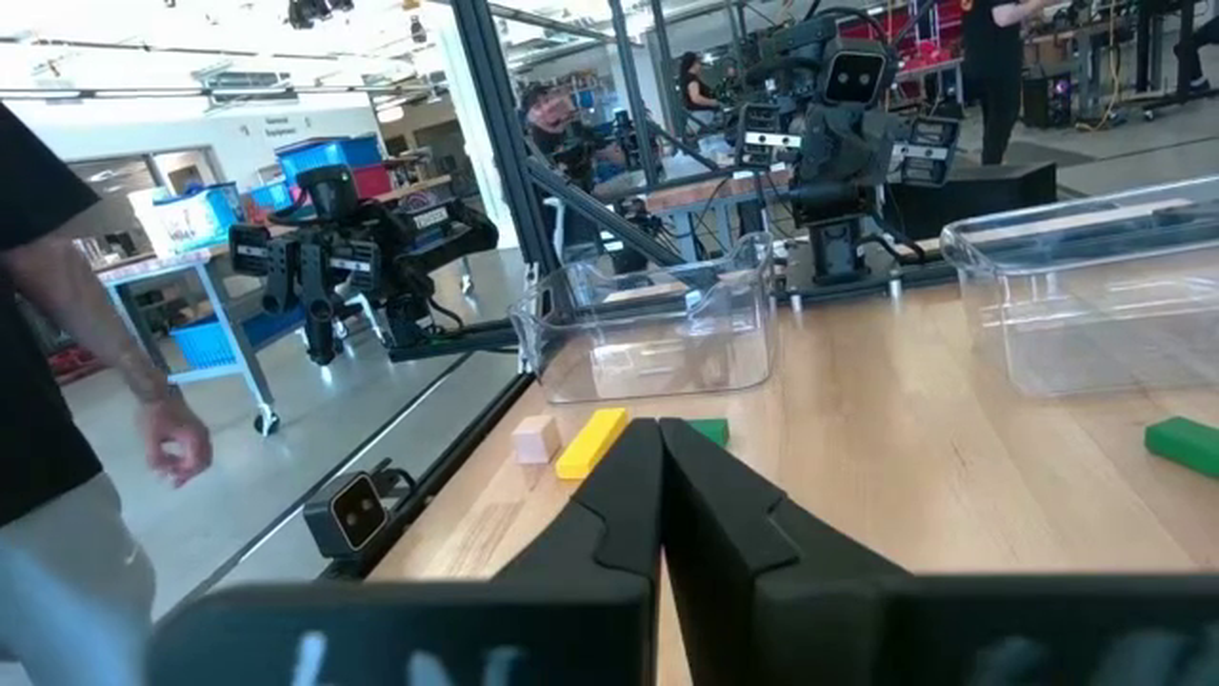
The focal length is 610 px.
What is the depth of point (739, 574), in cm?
6.3
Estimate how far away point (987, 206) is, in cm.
220.7
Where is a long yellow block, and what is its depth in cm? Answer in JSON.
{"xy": [602, 429], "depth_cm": 50.4}
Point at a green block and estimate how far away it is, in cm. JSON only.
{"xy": [1178, 439], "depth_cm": 32.8}
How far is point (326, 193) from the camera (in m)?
0.868
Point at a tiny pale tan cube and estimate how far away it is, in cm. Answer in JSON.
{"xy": [536, 437], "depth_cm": 50.1}
